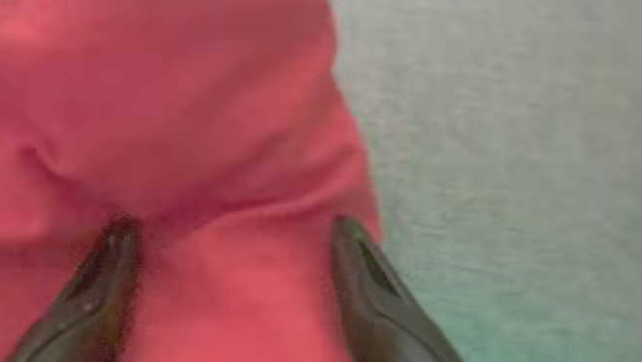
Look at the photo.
| depth order the spot at <552, 308> vs the spot at <384, 264> - farther | spot at <552, 308> |
| depth order the spot at <532, 138> vs the spot at <144, 167> - farther | spot at <532, 138> |
| camera-to-spot at <282, 169> distance (cm) | 10 |
| the spot at <250, 270> distance from lens (cm) | 9 |
| Euclidean the spot at <144, 167>–the spot at <532, 138> (cm) | 11 |
| the spot at <273, 149> camera depth (cm) | 10 |
